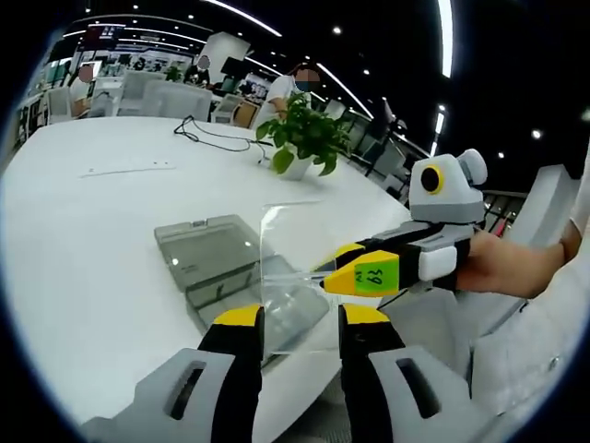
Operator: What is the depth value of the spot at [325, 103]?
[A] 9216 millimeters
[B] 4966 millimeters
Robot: [B] 4966 millimeters
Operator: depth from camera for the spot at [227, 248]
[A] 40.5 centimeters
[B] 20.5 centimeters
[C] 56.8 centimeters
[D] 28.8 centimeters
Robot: [D] 28.8 centimeters
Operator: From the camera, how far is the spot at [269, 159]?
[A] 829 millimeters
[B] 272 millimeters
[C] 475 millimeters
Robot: [A] 829 millimeters
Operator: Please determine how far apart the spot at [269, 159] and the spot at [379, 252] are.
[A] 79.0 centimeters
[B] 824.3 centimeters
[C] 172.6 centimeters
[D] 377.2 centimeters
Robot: [A] 79.0 centimeters
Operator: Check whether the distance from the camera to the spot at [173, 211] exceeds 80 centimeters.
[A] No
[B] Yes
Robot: [A] No
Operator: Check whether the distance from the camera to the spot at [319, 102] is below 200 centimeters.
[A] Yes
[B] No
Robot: [B] No
